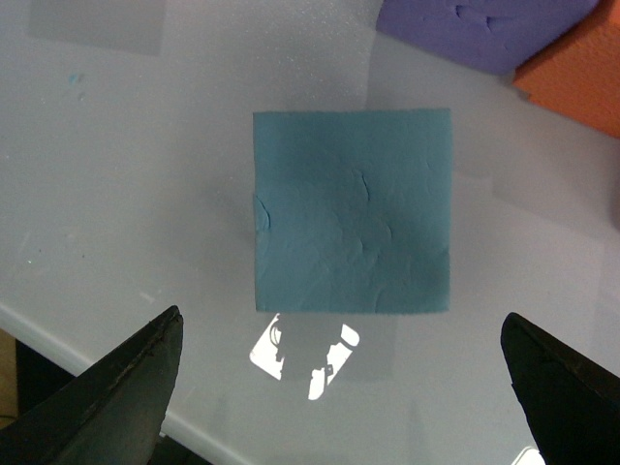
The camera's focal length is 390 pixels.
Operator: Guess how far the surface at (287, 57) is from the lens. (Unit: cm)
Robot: That's 16.8 centimetres.
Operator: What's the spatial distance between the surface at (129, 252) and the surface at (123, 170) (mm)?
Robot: ~37 millimetres
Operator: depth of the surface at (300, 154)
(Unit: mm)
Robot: That's 110 millimetres.
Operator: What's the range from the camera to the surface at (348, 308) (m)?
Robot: Somewhere near 0.112 metres.
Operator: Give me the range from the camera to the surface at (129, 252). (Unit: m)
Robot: 0.175 metres, roughly.
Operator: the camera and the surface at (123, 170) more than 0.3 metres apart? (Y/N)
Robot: N.
